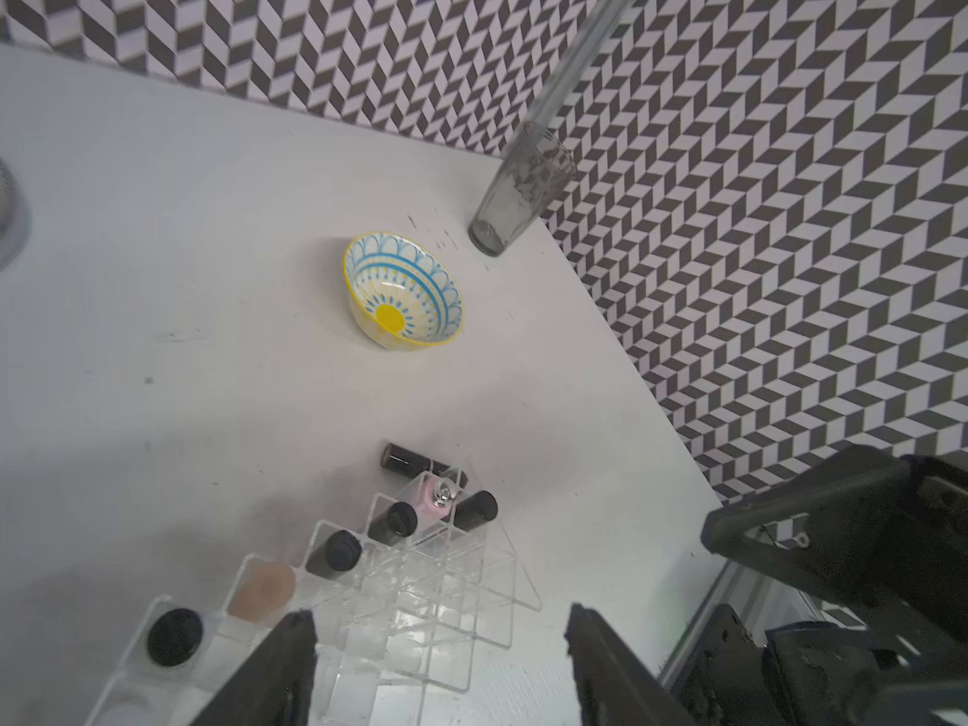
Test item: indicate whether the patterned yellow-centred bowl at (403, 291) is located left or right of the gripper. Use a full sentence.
To reach the patterned yellow-centred bowl at (403, 291), the hand has to go left.
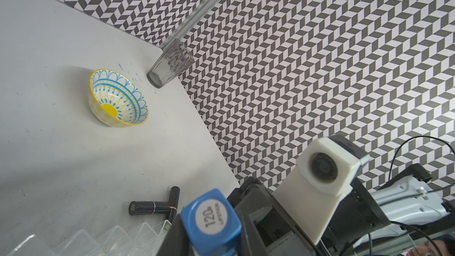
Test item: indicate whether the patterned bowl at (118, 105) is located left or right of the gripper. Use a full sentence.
To reach the patterned bowl at (118, 105), the hand has to go left.
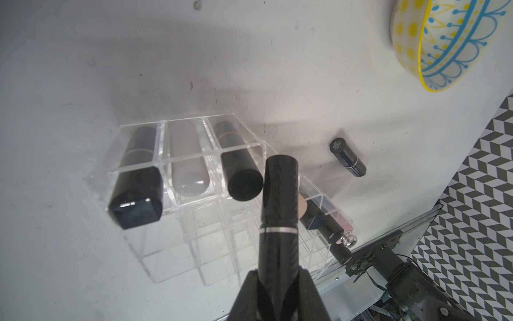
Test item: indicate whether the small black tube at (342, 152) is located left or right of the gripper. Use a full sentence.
To reach the small black tube at (342, 152), the hand has to go right.
